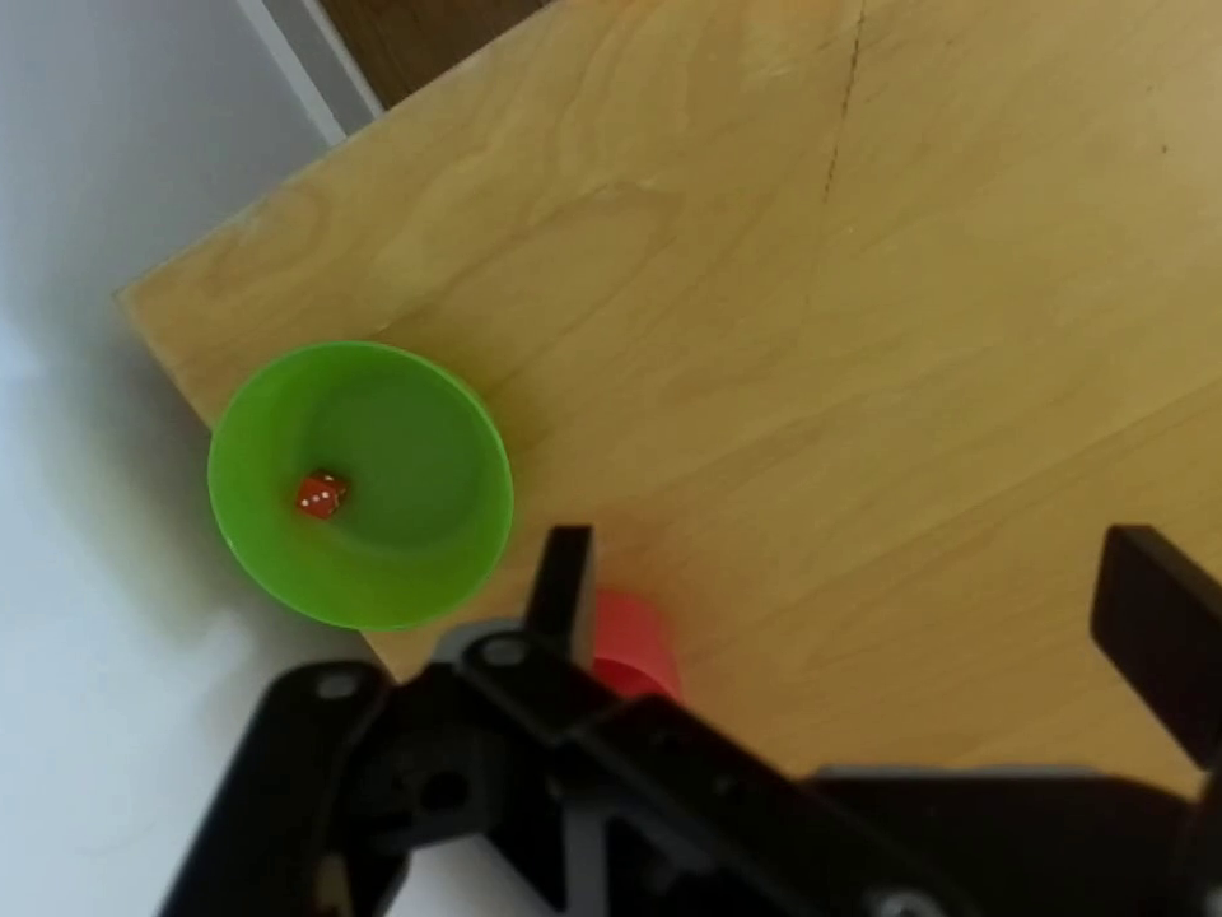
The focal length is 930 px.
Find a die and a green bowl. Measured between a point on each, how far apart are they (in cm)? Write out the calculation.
Die: pixel (322, 496), depth ≈ 40.3 cm
Green bowl: pixel (428, 575), depth ≈ 40.4 cm
Difference across the image ≈ 5.7 cm
Depth difference = 40.4 - 40.3 = 0.1 cm
Total distance = √(difference across the image² + depth difference²) = √(5.7² + 0.1²) = 5.7 cm
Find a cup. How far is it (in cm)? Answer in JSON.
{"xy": [630, 637], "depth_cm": 36.8}
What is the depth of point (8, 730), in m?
0.324
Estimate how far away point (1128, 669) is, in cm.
14.8
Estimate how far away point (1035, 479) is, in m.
0.409
